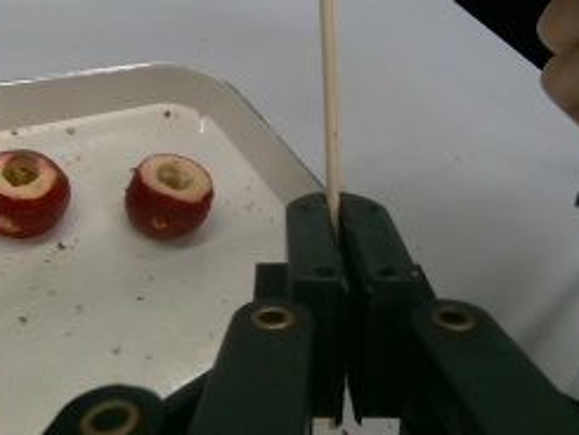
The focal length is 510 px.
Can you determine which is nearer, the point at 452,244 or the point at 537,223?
the point at 452,244

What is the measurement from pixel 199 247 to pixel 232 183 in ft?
0.127

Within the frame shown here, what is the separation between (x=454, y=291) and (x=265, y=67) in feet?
0.527

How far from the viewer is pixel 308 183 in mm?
212

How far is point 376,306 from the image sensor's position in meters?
0.075

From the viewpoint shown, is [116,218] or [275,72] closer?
[116,218]

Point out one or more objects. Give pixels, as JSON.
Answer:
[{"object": "thin wooden skewer", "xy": [327, 65]}]

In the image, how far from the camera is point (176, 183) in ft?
0.605

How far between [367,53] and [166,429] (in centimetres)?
32.8

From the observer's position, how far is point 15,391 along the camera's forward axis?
13.7cm

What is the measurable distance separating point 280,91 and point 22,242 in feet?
0.534

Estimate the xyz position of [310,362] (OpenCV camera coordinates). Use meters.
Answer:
(0.003, 0.018, 0.063)

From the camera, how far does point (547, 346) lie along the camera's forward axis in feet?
0.736

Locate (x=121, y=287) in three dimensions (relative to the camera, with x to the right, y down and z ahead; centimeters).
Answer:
(-5.5, 2.3, 16.8)

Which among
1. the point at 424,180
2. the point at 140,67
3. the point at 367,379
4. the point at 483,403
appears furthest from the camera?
the point at 424,180

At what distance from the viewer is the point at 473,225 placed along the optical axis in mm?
264

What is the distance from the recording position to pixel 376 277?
7.6 centimetres

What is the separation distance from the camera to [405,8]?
42.8 cm
